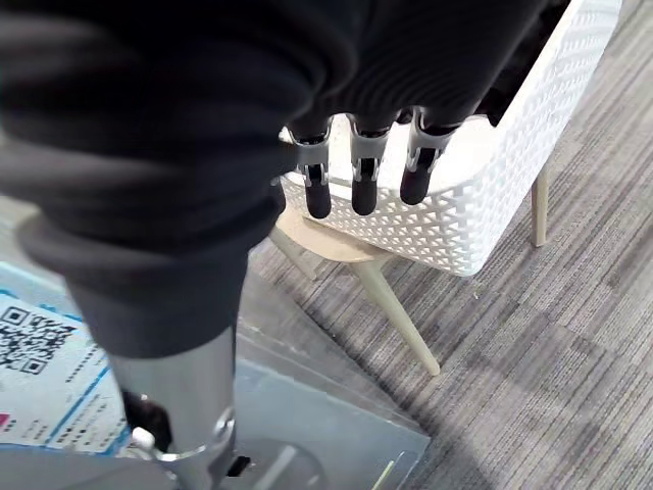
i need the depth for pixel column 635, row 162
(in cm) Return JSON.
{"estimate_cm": 69}
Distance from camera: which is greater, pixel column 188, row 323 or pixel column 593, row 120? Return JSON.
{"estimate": "pixel column 593, row 120"}
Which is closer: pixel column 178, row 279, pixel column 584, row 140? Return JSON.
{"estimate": "pixel column 178, row 279"}
